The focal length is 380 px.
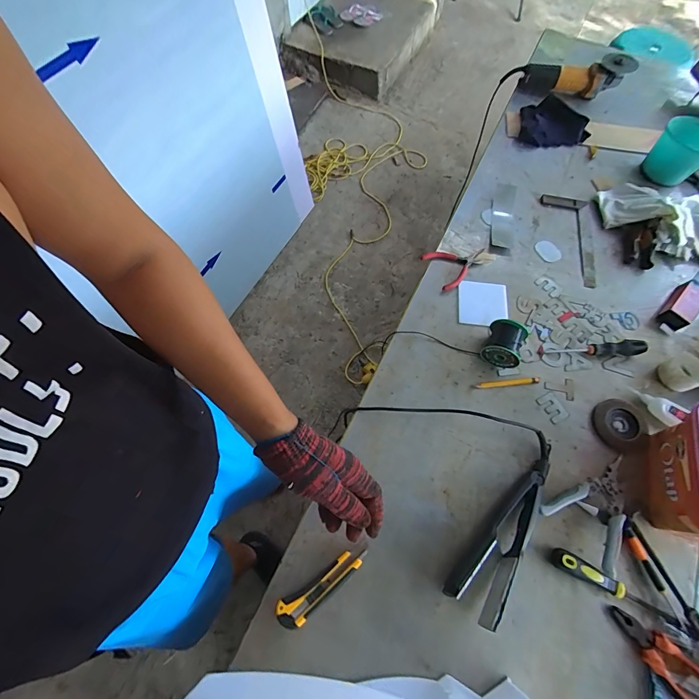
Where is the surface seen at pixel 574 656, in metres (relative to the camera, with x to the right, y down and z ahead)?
(0.325, 0.444, 0.544)

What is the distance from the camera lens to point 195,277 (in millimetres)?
383

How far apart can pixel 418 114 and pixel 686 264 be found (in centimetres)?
171.8

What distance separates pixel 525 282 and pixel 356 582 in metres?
0.679

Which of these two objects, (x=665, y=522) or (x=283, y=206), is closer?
(x=665, y=522)

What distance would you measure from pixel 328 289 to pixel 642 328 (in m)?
1.159

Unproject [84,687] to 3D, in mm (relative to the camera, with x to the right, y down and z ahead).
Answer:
(-763, 973, 1084)

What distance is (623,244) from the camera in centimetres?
90.5

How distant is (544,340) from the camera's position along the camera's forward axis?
766 mm

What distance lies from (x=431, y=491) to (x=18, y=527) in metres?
0.545

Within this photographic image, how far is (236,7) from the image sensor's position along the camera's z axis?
1.098m

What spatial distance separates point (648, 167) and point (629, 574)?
1.029 metres

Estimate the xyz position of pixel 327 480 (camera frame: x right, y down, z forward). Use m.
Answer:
(-0.022, 0.132, 0.379)

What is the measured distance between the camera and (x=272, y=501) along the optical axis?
1322mm

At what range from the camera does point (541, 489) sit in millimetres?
621

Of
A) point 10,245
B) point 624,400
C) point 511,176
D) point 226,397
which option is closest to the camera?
point 10,245

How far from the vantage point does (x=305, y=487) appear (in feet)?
1.233

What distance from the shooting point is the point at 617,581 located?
22.52 inches

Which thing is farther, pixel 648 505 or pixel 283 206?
pixel 283 206

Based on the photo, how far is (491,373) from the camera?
734mm

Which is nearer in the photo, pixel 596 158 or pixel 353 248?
pixel 596 158

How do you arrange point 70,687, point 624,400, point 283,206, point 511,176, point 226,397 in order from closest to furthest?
point 226,397 → point 624,400 → point 511,176 → point 70,687 → point 283,206

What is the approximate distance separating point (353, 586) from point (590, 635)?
35.8 cm
